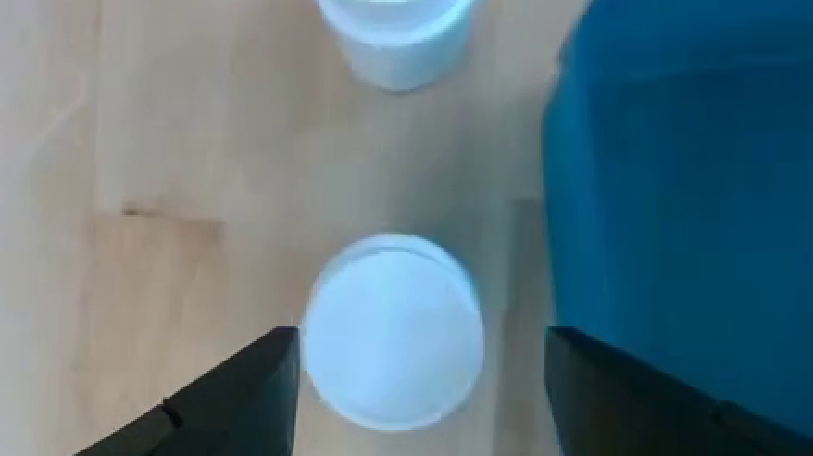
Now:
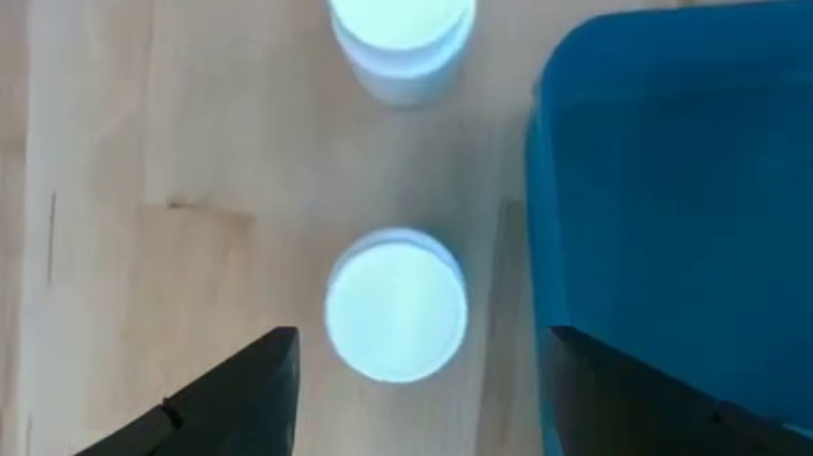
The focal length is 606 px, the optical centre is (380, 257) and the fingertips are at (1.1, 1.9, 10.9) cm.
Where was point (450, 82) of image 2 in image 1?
[457, 59]
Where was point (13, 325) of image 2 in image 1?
out of view
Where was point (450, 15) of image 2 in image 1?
out of view
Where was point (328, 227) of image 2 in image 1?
[310, 235]
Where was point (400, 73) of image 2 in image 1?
[396, 37]
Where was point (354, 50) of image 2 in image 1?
[337, 13]
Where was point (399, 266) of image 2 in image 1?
[395, 276]
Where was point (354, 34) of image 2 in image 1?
out of view
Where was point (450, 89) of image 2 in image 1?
[454, 69]
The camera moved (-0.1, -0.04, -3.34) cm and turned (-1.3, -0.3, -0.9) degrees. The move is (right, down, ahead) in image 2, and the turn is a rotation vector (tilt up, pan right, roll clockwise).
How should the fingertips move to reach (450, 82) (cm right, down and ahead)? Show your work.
Same point in image 1: (457, 59)
Lens distortion: small
With the camera's turn undone = (457, 59) rotated by (1.3, 0.3, 0.9) degrees = (464, 45)
Disparity in y = 45 − 82 = -37 px
Pixels from centre = 45 − 257 = -212 px
Depth = (focal length × move down − pixels from centre × move ahead) ÷ disparity = (606 × (-0.04) − (-212) × (-3.34)) ÷ (-37) = (-24.24 − 708.08) ÷ (-37) = -732.32 ÷ (-37) = 19.8 cm
Right of the camera = (x − centre x) × depth ÷ focal length = (450 − 380) × 19.8 ÷ 606 = 2.3 cm
Down from the camera = (y − centre y) × depth ÷ focal length = (82 − 257) × 19.8 ÷ 606 = -5.7 cm
From the fingertips = (right, down, depth) − fingertips = (2.3, -5.7, 19.8) − (1.1, 1.9, 10.9) = (1.2, -7.6, 8.9) cm
If I closed now, would that point be between the fingertips? no
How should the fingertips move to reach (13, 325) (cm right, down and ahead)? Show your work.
Same point in image 1: out of view, so can't triangulate
Estimated depth ≈ 22.9 cm
Right of the camera = (x − centre x) × depth ÷ focal length = (13 − 380) × 22.9 ÷ 606 = -13.9 cm
Down from the camera = (y − centre y) × depth ÷ focal length = (325 − 257) × 22.9 ÷ 606 = 2.6 cm
From the fingertips = (right, down, depth) − fingertips = (-13.9, 2.6, 22.9) − (1.1, 1.9, 10.9) = (-15.0, 0.7, 12.0) cm
If I closed now, would that point be between the fingertips? no
